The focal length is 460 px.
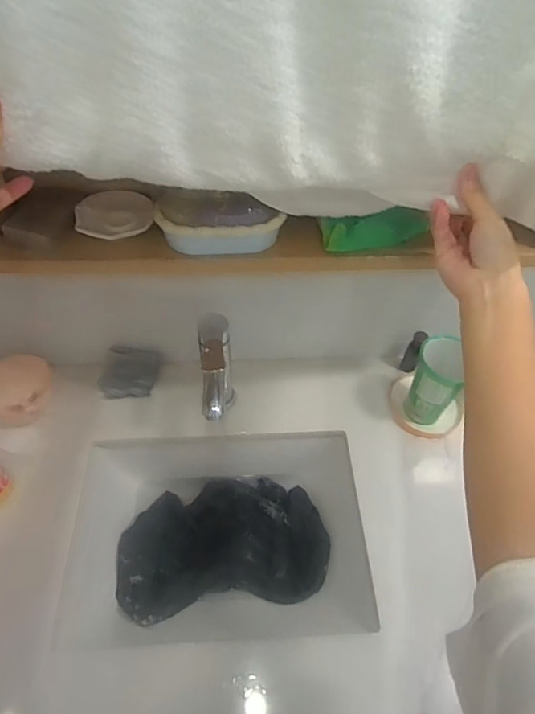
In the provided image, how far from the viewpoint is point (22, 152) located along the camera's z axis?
33.2 centimetres

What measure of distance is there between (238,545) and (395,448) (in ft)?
0.955

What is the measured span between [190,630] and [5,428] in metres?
0.399

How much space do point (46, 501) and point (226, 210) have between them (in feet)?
1.538

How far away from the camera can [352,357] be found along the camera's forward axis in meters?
0.811

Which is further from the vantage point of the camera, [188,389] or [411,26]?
[188,389]

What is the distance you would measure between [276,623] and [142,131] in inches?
24.60

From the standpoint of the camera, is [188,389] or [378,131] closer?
[378,131]

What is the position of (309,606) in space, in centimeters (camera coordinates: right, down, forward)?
(6.0, 35.3, 65.2)

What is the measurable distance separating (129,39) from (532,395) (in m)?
0.357

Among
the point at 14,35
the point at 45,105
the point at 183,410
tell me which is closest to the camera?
the point at 14,35

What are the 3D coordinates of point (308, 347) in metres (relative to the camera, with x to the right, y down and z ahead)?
(0.070, -0.016, 0.791)

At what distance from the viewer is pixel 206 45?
29.0 cm

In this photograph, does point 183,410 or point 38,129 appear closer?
point 38,129

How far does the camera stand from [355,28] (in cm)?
28.2

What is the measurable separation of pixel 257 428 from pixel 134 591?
289 mm

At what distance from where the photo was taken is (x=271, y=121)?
1.061 feet

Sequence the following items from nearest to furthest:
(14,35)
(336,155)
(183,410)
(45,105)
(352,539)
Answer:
1. (14,35)
2. (45,105)
3. (336,155)
4. (352,539)
5. (183,410)

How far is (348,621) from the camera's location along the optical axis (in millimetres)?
592

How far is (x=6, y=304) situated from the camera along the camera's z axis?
0.727 m

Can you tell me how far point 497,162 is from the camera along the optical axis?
37.7cm

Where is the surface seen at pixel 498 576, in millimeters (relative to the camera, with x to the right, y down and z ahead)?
(148, 141, 296)

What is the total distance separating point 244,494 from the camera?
30.29 inches
